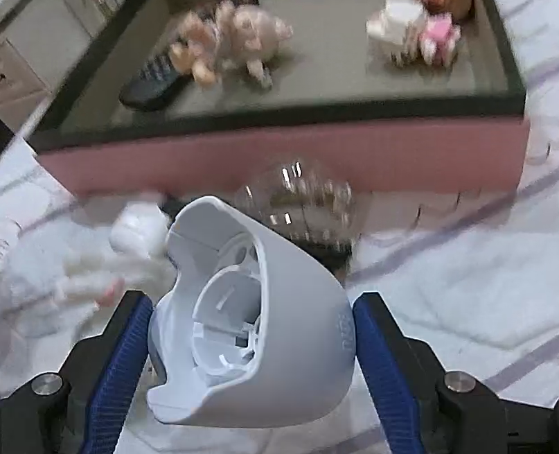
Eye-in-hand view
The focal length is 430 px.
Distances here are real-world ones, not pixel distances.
The distance of the spot at 61,72 from the spot at 412,105 is about 112.3 centimeters.
Between the spot at 539,181 and the spot at 240,387, the more distant from the lens is the spot at 539,181.
The actual distance between the spot at 182,414 and the spot at 305,301 is close to 3.7 centimeters.
For the spot at 412,105 versus the spot at 182,414, the deeper object is the spot at 412,105.
The spot at 294,397 is at a depth of 9.2 centimeters.
